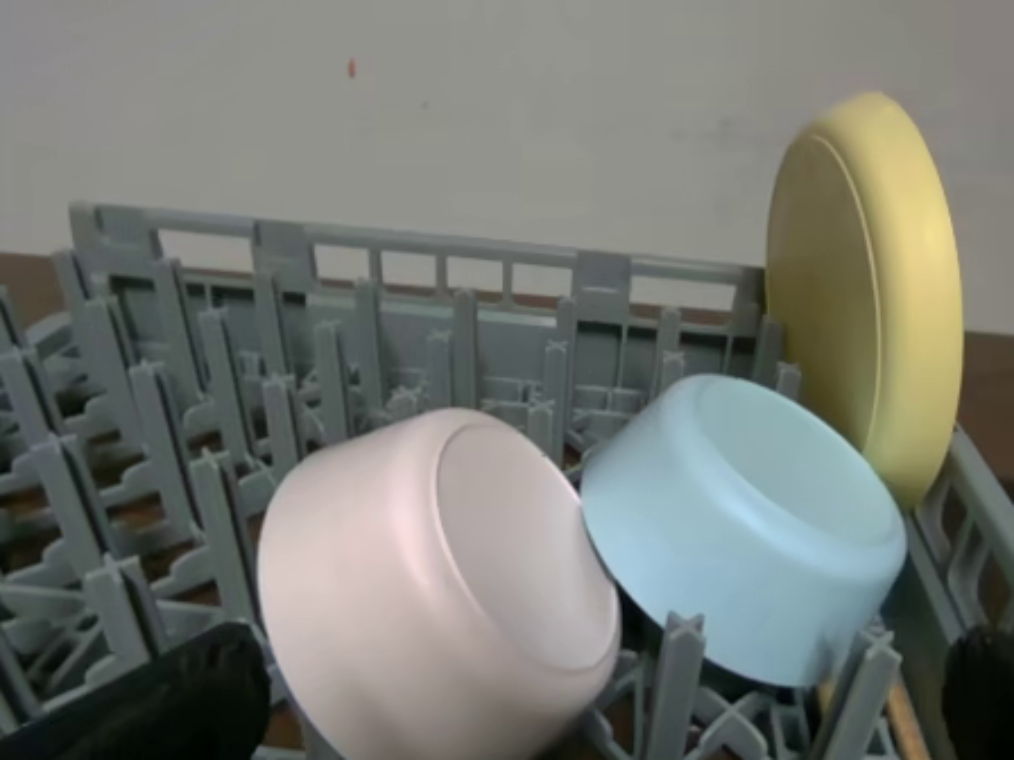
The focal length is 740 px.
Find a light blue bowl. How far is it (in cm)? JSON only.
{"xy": [741, 532], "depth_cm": 21.5}
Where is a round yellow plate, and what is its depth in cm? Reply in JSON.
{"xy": [863, 286], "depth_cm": 26.6}
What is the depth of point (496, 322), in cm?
43.9
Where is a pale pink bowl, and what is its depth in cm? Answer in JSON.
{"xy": [435, 600], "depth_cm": 17.7}
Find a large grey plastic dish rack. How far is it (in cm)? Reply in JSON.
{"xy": [166, 295], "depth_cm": 42.1}
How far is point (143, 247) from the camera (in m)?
0.43
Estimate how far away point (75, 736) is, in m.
0.07
